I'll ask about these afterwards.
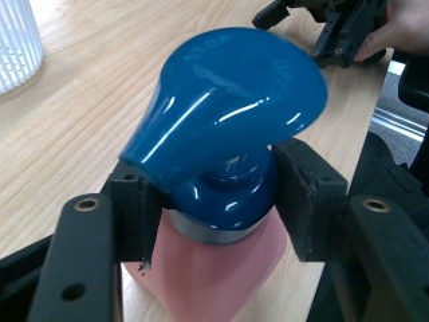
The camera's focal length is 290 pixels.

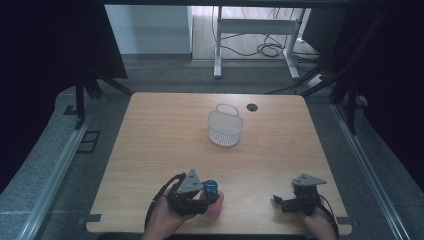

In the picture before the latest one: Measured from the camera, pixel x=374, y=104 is 32 cm away.
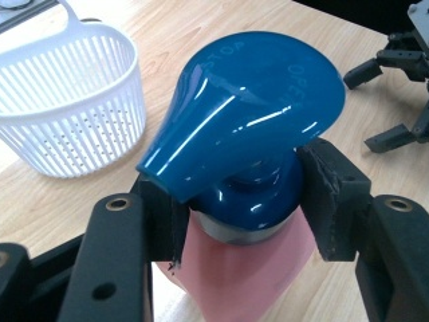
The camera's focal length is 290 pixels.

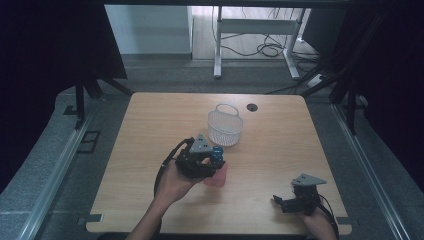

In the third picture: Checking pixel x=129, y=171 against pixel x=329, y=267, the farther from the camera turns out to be pixel x=129, y=171.
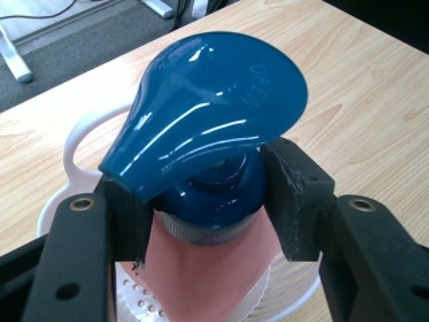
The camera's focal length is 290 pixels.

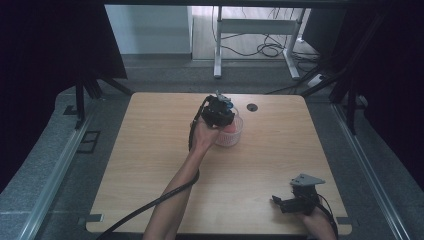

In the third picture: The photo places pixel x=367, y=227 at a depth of 7 cm.
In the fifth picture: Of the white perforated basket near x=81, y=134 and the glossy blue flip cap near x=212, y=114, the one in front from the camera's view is the glossy blue flip cap.
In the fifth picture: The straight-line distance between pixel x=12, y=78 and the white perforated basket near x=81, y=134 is 141 cm.
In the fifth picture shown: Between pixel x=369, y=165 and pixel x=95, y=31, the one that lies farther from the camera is pixel x=95, y=31.
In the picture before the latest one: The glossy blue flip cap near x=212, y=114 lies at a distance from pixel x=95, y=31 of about 162 cm.
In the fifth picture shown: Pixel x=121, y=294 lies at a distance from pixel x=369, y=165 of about 24 cm.
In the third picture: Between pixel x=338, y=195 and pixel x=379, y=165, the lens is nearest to pixel x=338, y=195.
